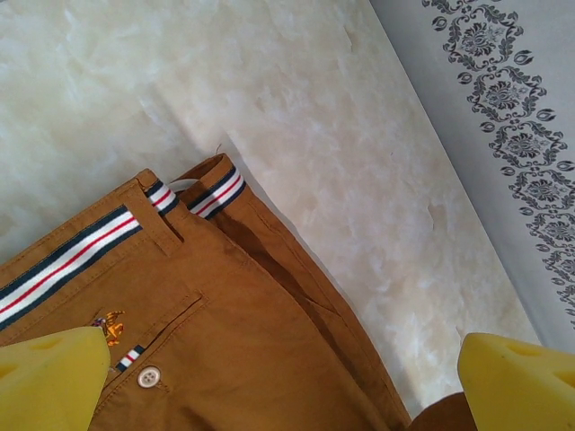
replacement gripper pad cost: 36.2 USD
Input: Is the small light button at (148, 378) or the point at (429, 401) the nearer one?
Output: The small light button at (148, 378).
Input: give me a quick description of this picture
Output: A brown garment with striped trim lies on a pale marbled surface, with yellow gripper fingers at the bottom corners and a patterned border at the upper right.
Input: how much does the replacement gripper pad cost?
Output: 36.2 USD
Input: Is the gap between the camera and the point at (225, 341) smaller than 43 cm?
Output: Yes.
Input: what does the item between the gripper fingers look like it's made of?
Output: It looks like woven fabric, probably cotton.
